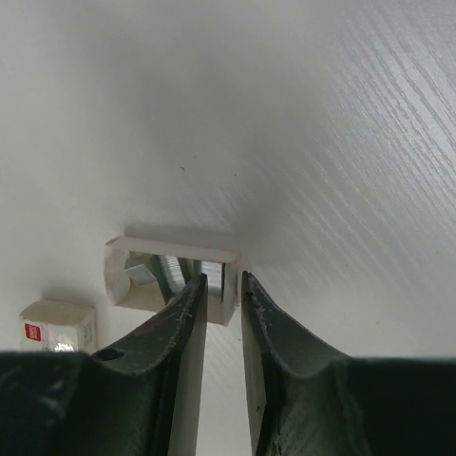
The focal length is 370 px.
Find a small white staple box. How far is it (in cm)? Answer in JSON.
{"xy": [53, 325], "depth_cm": 17.0}
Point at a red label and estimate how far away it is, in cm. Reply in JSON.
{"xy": [31, 332], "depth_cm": 17.3}
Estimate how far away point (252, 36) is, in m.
0.131
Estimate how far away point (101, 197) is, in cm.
16.2
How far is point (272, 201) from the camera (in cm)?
14.9
